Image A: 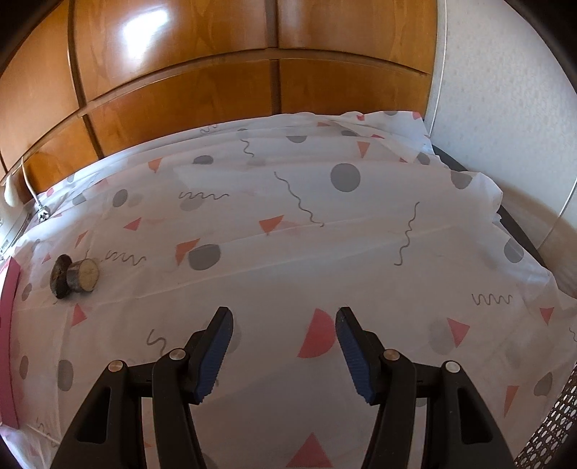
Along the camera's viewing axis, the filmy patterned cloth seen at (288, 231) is 8.0 inches out.
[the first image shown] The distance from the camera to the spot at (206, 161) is 10.8 inches.
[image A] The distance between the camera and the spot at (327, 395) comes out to 4.4 inches.
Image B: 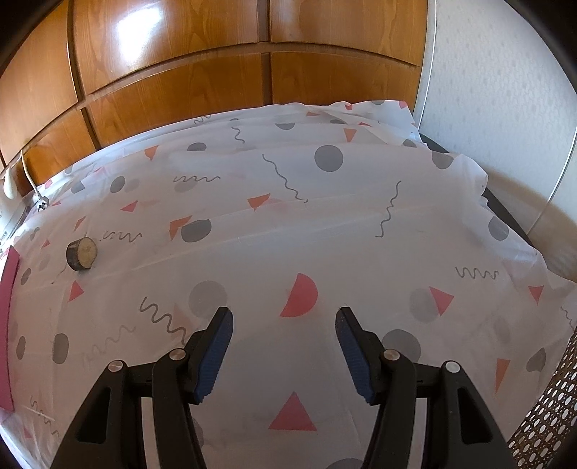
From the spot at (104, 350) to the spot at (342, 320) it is 6.9 inches.
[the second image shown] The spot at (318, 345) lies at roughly 5.1 inches from the camera.
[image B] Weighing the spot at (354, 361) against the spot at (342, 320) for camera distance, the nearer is the spot at (354, 361).
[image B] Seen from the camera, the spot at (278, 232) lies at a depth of 7.5 inches.
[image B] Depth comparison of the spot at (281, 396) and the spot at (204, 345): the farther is the spot at (281, 396).
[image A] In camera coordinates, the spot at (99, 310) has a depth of 5.8 inches.
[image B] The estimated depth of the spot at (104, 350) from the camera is 4.7 inches.
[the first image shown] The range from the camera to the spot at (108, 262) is 7.3 inches.
